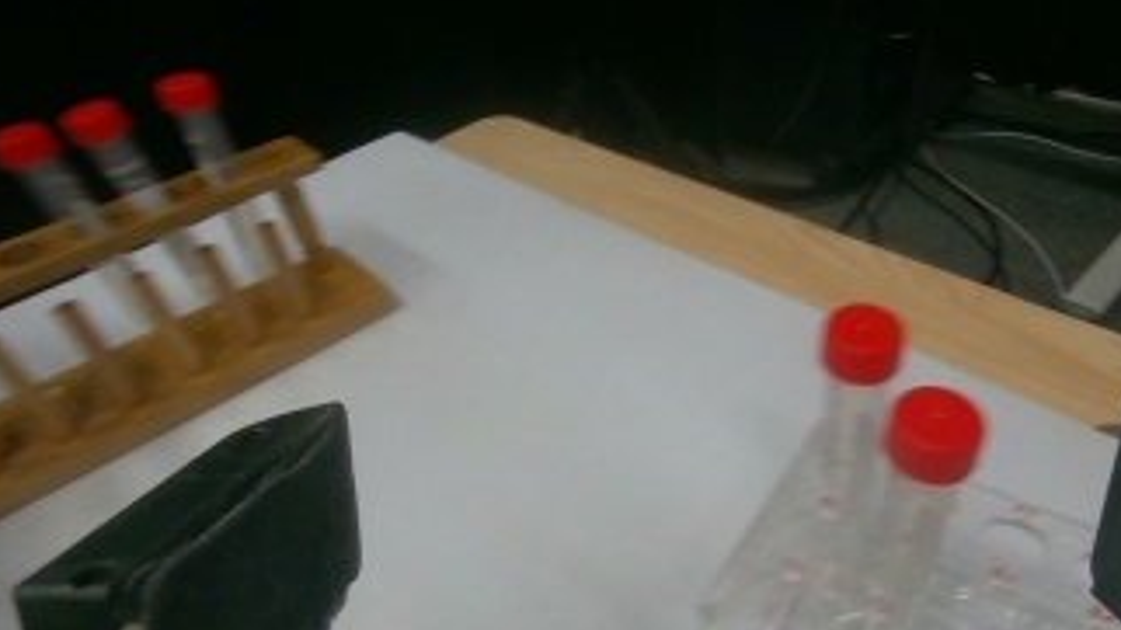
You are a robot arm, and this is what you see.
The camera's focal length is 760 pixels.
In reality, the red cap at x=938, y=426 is 19 millimetres wide.
